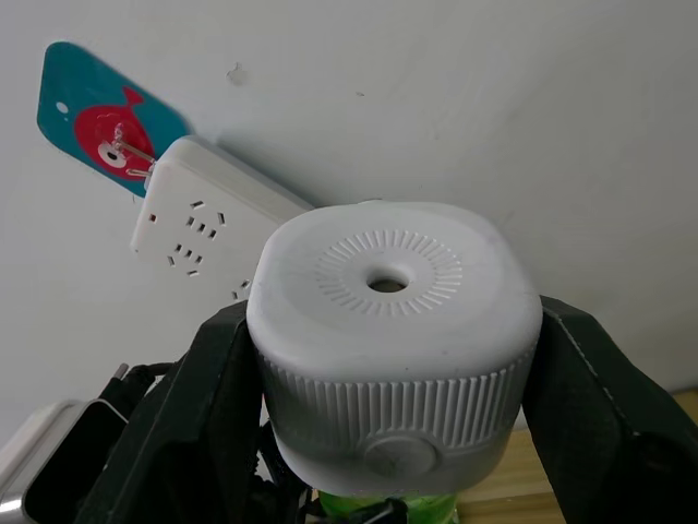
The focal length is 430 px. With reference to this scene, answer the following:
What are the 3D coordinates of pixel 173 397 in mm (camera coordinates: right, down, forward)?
(-27, 20, 64)

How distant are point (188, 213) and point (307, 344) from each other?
16.6 centimetres

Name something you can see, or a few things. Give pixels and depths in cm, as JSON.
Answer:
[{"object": "power strip", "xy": [202, 218], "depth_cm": 21.6}]

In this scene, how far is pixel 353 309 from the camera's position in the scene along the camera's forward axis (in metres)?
0.080

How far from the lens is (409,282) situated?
0.091 m

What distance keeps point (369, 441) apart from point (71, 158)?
25.4cm

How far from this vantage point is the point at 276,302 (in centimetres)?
8.0

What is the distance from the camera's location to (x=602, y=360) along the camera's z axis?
0.221 feet

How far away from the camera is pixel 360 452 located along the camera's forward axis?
0.080 m

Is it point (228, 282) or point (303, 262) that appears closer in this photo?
point (303, 262)

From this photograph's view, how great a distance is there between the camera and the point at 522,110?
0.615 feet

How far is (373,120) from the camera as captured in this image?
0.202 m

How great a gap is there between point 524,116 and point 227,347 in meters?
0.171

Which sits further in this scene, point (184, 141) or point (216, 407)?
point (184, 141)

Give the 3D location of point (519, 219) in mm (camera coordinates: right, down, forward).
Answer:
(91, -23, 228)

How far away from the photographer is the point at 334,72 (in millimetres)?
189

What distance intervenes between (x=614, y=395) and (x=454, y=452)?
31mm

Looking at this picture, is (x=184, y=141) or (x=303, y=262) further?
(x=184, y=141)
